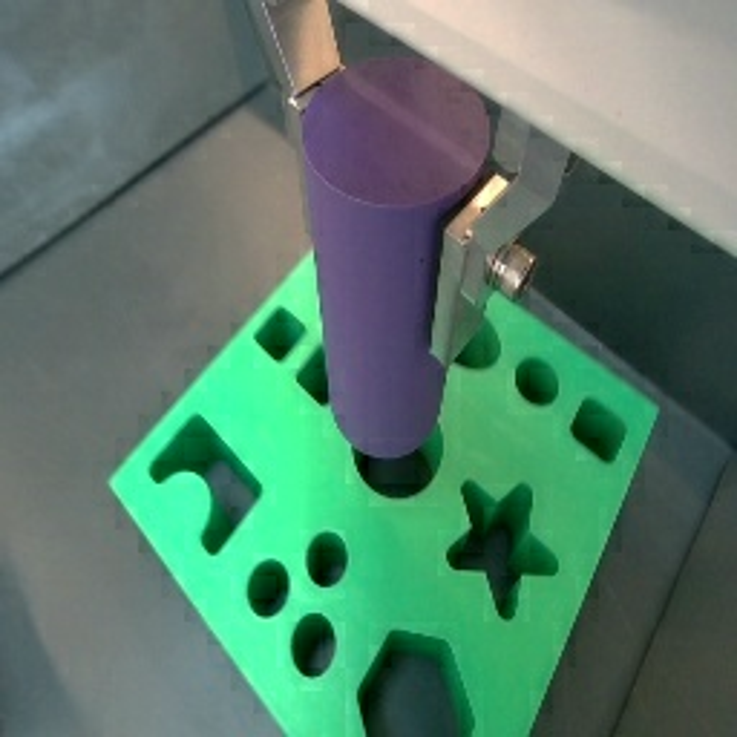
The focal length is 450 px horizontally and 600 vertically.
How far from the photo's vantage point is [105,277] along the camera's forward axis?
386 millimetres

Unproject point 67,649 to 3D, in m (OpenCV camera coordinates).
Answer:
(-0.172, 0.124, 0.261)

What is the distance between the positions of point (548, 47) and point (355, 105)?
0.209 ft

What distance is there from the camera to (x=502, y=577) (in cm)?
26.5

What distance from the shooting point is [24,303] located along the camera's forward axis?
37.7cm

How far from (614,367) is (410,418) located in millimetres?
233

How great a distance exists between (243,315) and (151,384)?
0.080 metres

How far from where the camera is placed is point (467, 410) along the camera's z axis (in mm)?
263

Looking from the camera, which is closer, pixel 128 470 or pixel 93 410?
pixel 128 470

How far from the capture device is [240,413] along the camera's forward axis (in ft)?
0.878

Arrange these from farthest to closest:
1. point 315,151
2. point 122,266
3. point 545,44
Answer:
point 122,266, point 315,151, point 545,44

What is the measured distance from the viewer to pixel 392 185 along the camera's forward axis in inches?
4.30

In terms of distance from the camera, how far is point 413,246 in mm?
114

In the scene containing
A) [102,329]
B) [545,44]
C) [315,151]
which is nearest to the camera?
[545,44]

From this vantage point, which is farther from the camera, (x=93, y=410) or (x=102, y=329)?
(x=102, y=329)

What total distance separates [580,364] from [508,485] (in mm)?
80

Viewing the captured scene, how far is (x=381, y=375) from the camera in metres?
0.148

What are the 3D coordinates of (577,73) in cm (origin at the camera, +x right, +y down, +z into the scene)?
(3.4, -3.4, 6.9)

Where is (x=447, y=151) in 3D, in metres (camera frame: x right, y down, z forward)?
(0.022, -0.041, 0.114)

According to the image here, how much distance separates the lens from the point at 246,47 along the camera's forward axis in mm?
486

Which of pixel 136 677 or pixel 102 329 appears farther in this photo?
pixel 102 329

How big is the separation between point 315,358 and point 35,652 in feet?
0.685

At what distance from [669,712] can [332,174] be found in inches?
9.92
